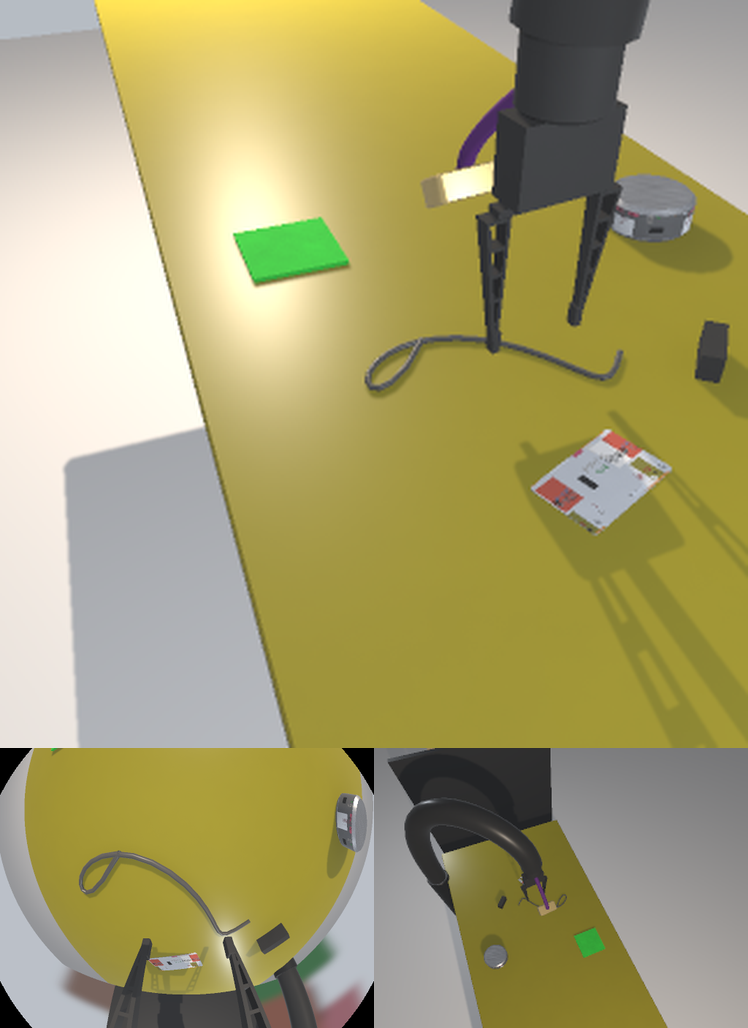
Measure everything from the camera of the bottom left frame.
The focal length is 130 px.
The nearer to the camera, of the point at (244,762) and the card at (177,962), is the point at (244,762).
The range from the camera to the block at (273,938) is 15.3cm.
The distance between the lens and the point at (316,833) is 8.7cm.
